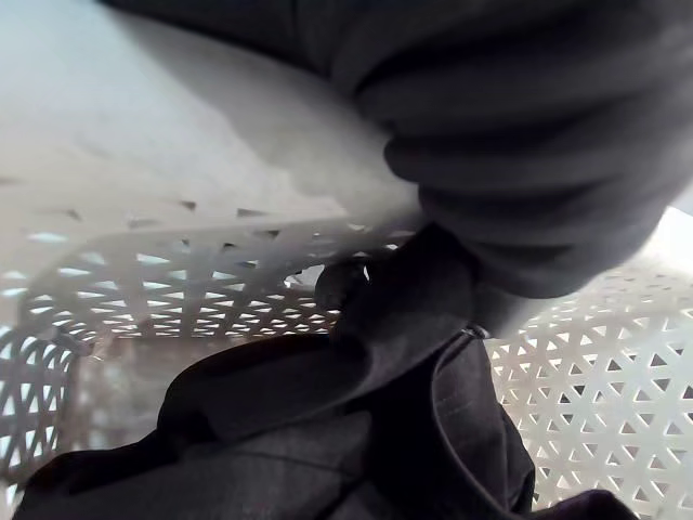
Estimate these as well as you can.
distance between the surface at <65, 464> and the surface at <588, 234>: 4.9 in
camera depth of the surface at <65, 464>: 2.9 in
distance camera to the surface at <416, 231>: 3.8 in
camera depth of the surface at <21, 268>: 3.7 in
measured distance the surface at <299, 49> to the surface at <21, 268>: 4.2 in
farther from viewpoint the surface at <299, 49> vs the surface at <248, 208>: The surface at <248, 208>
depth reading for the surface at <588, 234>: 2.5 in
